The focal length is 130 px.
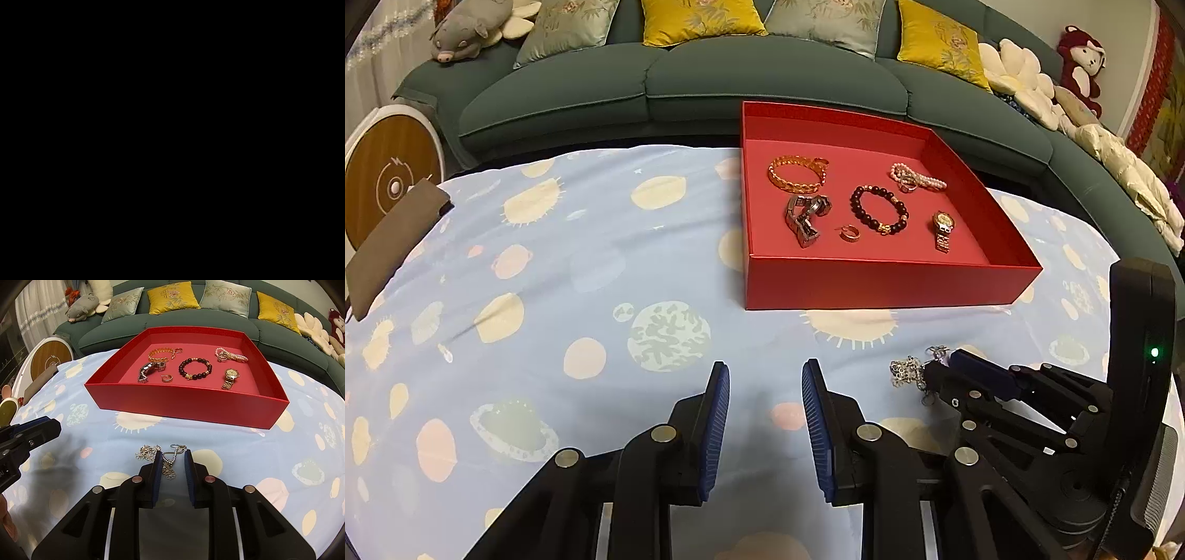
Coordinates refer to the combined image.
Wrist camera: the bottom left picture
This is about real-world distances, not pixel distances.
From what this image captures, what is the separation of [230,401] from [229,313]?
3.527 ft

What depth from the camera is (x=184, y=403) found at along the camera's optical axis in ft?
0.432

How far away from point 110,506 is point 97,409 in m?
0.159

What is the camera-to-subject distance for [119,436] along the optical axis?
148 mm

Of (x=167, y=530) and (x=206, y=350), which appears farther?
(x=206, y=350)

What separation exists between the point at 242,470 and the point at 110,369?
0.747ft

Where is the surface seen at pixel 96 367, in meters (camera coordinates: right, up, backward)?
(-0.191, 0.131, -0.274)

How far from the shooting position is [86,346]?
0.830 m

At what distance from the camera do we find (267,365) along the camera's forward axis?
0.457 feet

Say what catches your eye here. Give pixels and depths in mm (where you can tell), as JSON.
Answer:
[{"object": "dark watch", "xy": [149, 370], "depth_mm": 223}, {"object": "silver flower-link necklace", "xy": [168, 470]}, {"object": "red tray", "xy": [185, 404], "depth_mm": 132}, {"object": "amber bracelet", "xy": [159, 354]}, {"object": "dark bead bracelet", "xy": [195, 368]}, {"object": "hoop earring", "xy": [166, 378]}]

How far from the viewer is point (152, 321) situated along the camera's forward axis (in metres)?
0.681

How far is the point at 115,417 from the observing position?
6.56 inches

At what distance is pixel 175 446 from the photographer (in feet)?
0.443

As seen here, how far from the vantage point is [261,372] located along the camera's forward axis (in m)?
0.160

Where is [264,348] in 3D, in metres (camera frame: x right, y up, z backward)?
(0.554, 0.430, -0.572)

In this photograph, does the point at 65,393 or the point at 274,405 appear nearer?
the point at 274,405

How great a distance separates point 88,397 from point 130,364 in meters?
0.105

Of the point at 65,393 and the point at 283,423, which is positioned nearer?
the point at 283,423
